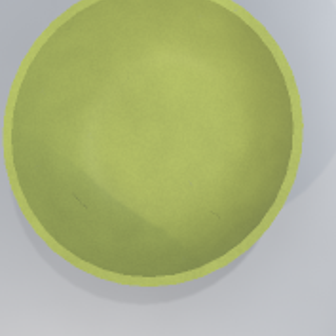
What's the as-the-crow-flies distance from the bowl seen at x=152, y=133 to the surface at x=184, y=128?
0.4 in
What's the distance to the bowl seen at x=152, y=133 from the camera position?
10.6 in
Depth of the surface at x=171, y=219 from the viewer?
10.4 in
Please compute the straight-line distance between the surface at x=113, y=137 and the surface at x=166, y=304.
2.4 in
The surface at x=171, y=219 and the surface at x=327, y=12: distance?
3.4 in
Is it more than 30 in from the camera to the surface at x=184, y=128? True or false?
False
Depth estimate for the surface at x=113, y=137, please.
10.7 in
